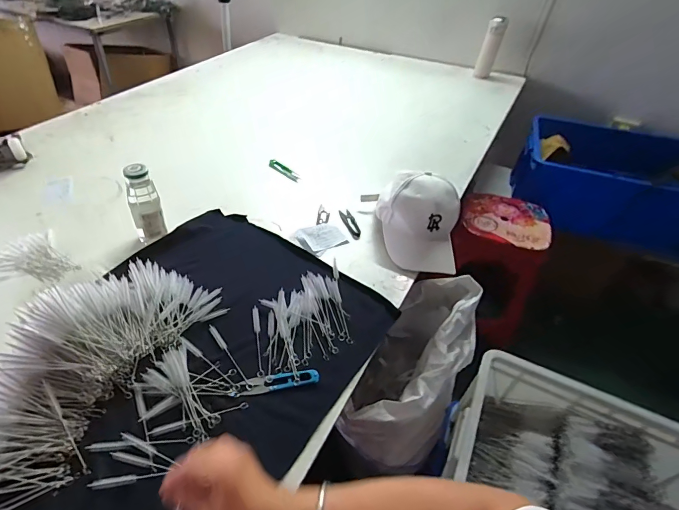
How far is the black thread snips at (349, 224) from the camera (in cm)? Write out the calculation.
Endpoints: (340, 210), (359, 239)
Real size ≈ 7.9 cm
Apparent size = sqrt((359 - 340)^2 + (239 - 210)^2) = 35 px
Focal length ≈ 380 px
Distance = focal length * real size / apparent size = 380 * 7.9 / 35 = 85.8 cm
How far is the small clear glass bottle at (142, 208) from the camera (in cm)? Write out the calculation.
Endpoints: (132, 163), (156, 240)
Real size ≈ 16.0 cm
Apparent size = sqrt((156 - 132)^2 + (240 - 163)^2) = 81 px
Distance = focal length * real size / apparent size = 380 * 16.0 / 81 = 75.1 cm
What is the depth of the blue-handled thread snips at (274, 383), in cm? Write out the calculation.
Endpoints: (231, 390), (319, 374)
Real size ≈ 13.7 cm
Apparent size = sqrt((319 - 231)^2 + (390 - 374)^2) = 89 px
Distance = focal length * real size / apparent size = 380 * 13.7 / 89 = 58.5 cm
